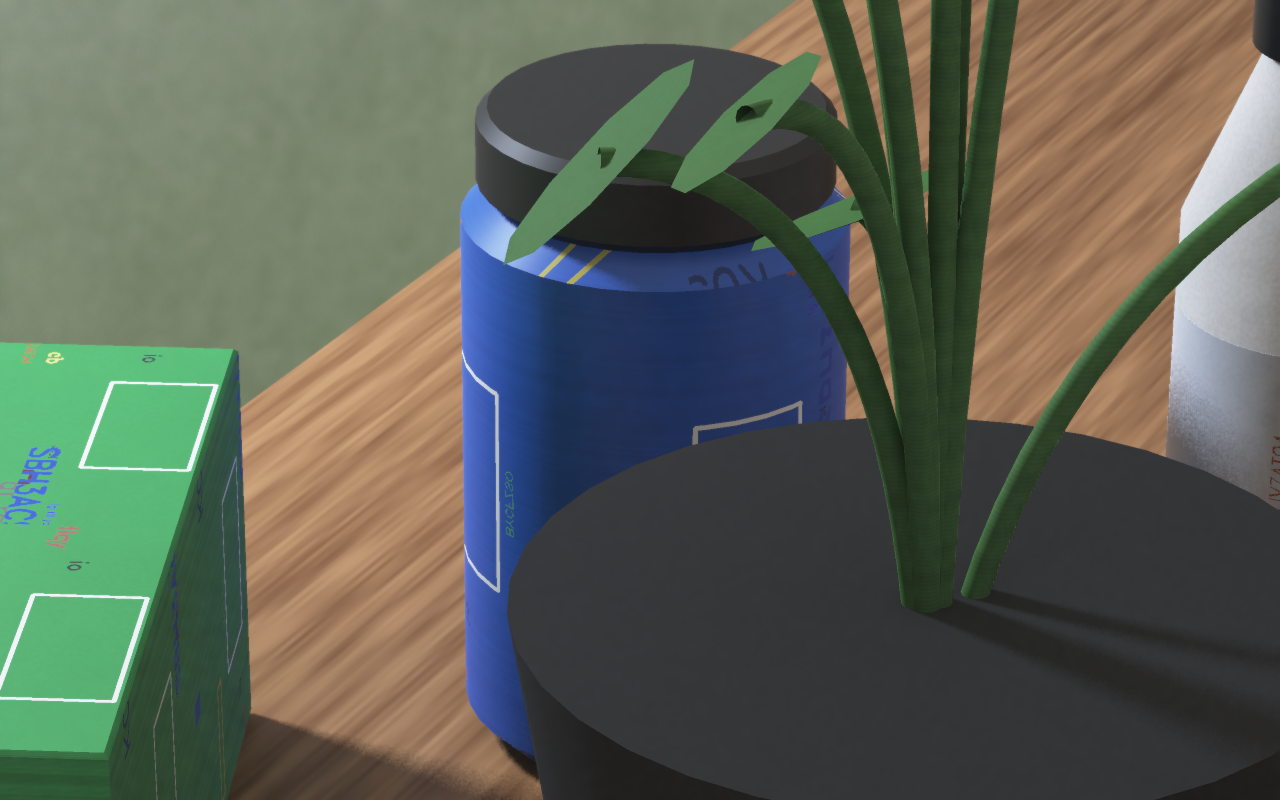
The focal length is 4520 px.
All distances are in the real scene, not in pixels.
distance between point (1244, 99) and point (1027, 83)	35.1 centimeters.
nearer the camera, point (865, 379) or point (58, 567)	Point (865, 379).
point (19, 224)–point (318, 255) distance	17.7 centimeters.
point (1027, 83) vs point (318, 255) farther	Point (318, 255).
